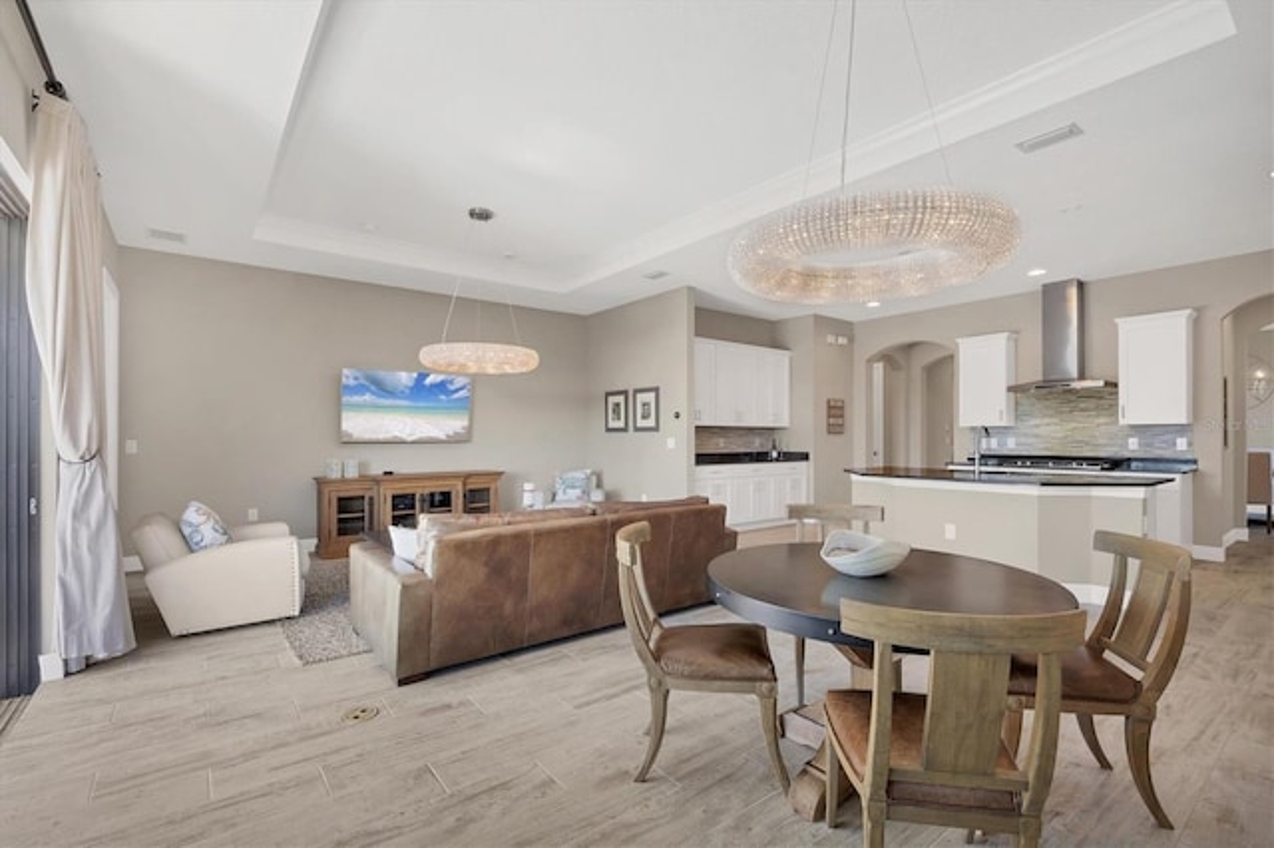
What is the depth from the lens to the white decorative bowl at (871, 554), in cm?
206.6
